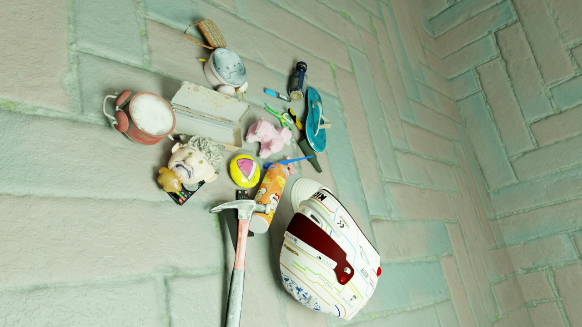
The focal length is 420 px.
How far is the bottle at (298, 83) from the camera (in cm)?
144.2
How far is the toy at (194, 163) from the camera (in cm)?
95.2
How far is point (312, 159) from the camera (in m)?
1.341
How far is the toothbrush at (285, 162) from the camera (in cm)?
124.8
